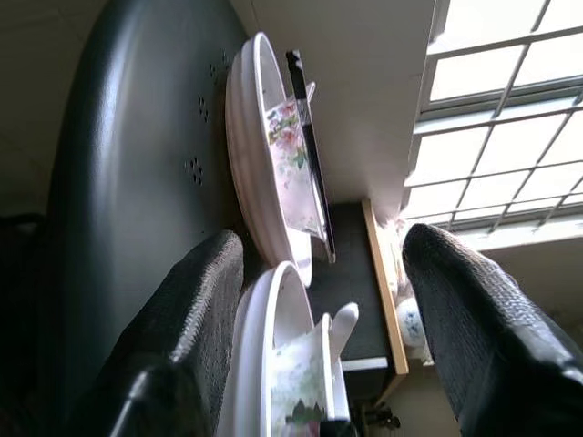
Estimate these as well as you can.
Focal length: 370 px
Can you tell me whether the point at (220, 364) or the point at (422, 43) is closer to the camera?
the point at (220, 364)
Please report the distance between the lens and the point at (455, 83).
818 mm
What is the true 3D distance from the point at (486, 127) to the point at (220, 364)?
1001 mm
